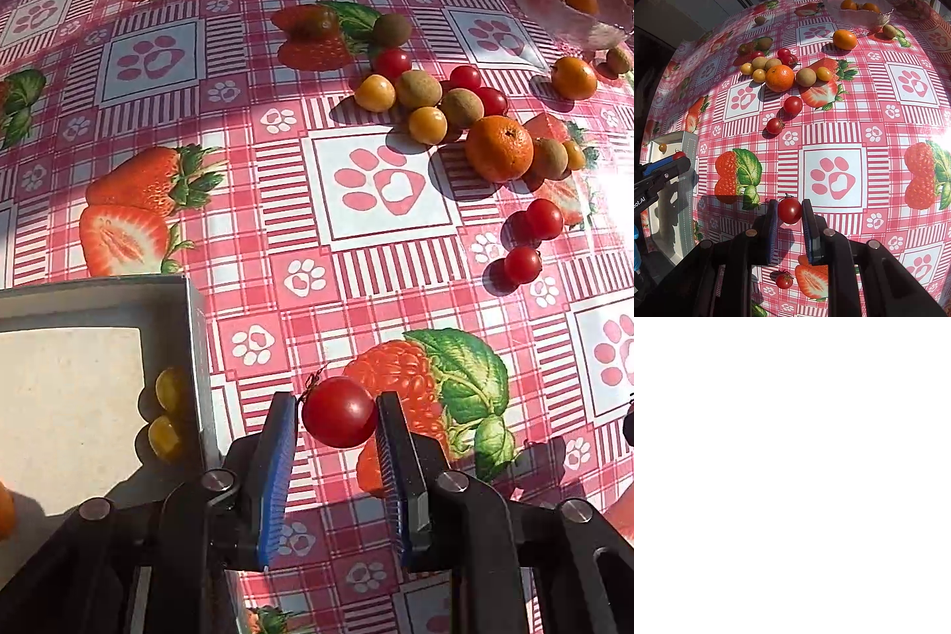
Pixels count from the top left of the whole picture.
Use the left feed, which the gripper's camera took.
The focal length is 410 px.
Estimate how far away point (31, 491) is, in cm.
15.3
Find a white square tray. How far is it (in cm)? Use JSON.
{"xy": [194, 310], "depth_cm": 16.1}
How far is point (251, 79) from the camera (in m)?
0.221
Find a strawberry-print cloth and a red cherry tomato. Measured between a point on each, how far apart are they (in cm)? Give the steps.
Strawberry-print cloth: pixel (379, 184), depth ≈ 21.3 cm
Red cherry tomato: pixel (340, 412), depth ≈ 11.2 cm
Offset in the image plane ≈ 9.6 cm
Depth offset = 21.3 - 11.2 = 10.1 cm
Straight-line distance = √(offset in the image plane² + depth offset²) = √(9.6² + 10.1²) = 13.9 cm
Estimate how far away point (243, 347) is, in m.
0.186
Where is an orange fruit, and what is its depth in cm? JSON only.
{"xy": [573, 78], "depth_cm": 22.4}
